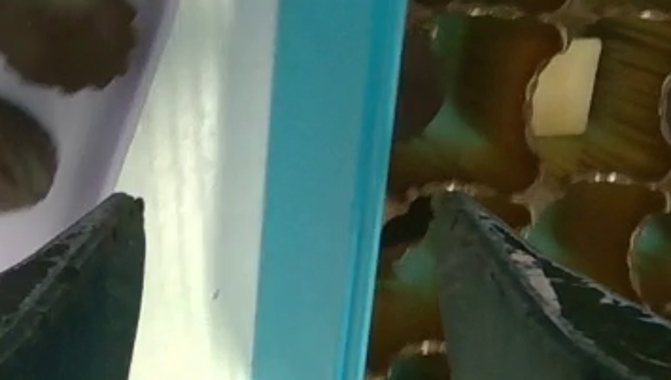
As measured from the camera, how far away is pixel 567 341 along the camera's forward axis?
0.272 ft

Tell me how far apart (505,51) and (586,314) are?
0.113 metres

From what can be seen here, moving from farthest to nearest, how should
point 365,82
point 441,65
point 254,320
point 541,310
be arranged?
point 254,320 → point 441,65 → point 365,82 → point 541,310

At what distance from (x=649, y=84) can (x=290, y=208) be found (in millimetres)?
99

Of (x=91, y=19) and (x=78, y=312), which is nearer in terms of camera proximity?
(x=78, y=312)

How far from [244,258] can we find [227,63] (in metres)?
0.056

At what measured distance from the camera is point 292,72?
0.648ft

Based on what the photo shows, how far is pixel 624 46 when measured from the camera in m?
0.217

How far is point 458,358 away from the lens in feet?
0.429

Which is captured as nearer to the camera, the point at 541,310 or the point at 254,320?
the point at 541,310

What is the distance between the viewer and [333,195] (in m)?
0.178

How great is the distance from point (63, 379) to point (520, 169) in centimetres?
13.2

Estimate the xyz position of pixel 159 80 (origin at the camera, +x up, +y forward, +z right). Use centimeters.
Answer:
(2.7, 19.8, -4.3)

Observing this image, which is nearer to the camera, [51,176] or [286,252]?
[51,176]

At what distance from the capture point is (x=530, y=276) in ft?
0.333

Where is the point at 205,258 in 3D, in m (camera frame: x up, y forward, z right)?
(-0.018, 0.222, -0.035)

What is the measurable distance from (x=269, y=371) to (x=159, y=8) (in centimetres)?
10.3

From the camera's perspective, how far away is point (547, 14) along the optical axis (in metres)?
0.179

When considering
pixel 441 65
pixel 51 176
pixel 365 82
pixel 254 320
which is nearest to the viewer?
pixel 365 82

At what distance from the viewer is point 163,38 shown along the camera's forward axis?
0.190 m

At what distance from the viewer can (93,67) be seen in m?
0.169

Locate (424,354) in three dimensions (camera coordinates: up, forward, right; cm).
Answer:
(-4.0, 21.0, 2.2)

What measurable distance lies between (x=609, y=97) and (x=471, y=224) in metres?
0.121
